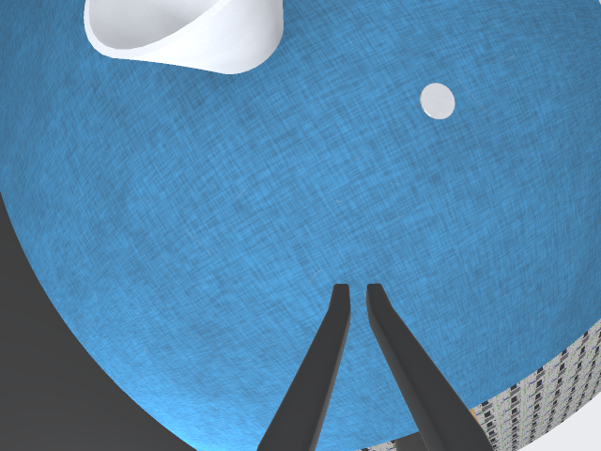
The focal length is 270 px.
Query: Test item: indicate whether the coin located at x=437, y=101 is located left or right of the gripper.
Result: Right.
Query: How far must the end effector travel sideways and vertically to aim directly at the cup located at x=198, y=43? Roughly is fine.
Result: 52 mm left, 99 mm up.
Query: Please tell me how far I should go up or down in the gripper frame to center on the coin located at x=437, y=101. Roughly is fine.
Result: 88 mm up.
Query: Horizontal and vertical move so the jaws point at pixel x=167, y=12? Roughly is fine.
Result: 92 mm left, 137 mm up.
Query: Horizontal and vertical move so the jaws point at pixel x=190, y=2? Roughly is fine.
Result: 86 mm left, 146 mm up.
